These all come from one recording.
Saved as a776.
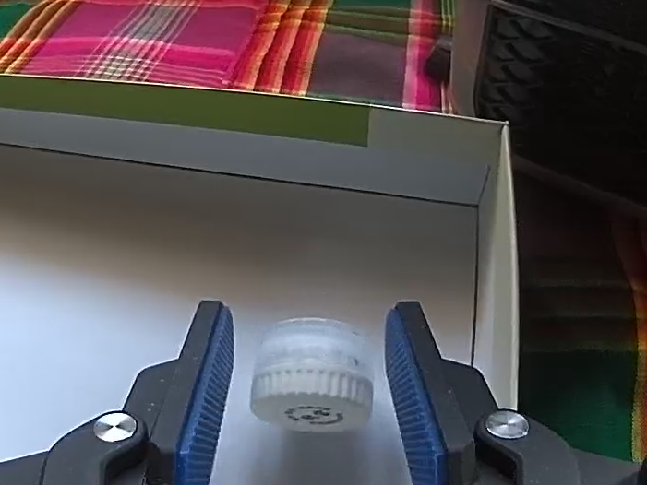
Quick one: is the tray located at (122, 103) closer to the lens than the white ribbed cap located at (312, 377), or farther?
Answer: farther
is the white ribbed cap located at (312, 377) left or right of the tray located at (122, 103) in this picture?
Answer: right
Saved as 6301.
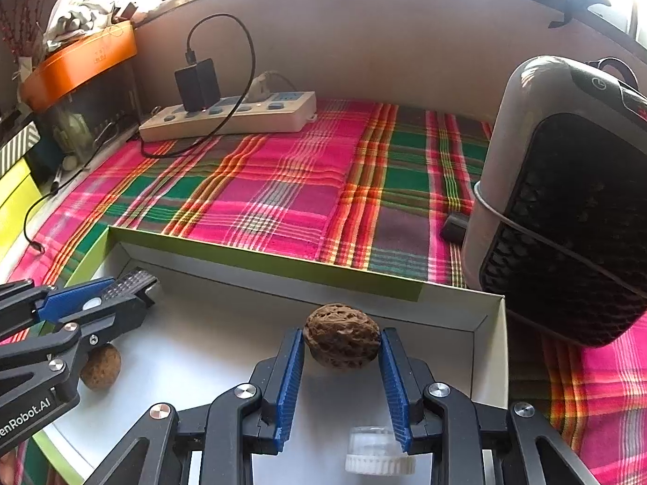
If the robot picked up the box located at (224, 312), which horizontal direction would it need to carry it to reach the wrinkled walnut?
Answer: right
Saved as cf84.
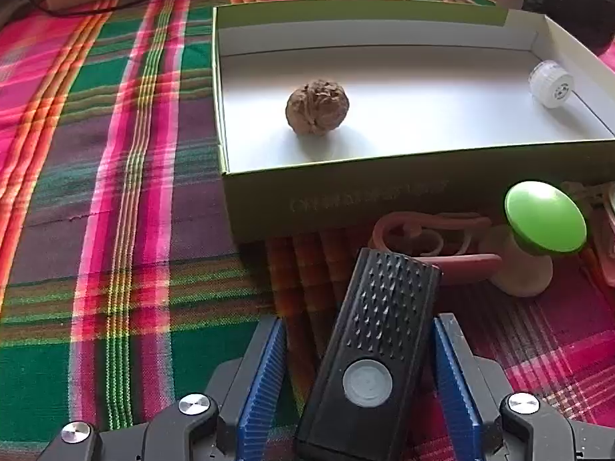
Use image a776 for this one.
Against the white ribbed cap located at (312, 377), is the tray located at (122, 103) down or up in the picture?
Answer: up
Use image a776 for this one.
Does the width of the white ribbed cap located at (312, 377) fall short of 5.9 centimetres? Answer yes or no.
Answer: yes
